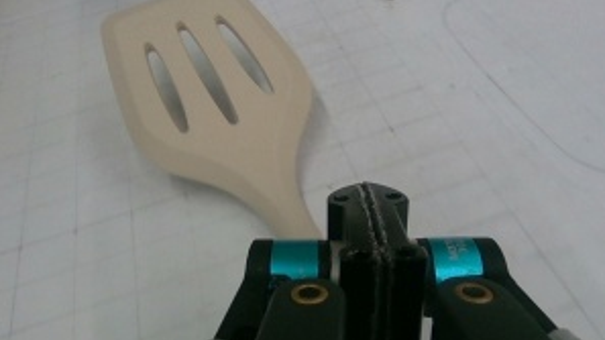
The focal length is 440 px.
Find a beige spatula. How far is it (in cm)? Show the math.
Pixel: (229, 86)
Edges: (143, 152), (313, 90)
Span in the image = √((313 - 143)² + (152 - 90)²) = 181 px
Real span ≈ 7.7 cm
Distance from the camera = focal length × real span / span in the image = 440 × 7.7 / 181 = 18.7 cm
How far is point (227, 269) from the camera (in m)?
0.162
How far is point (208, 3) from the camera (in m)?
0.203
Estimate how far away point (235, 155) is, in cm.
17.9
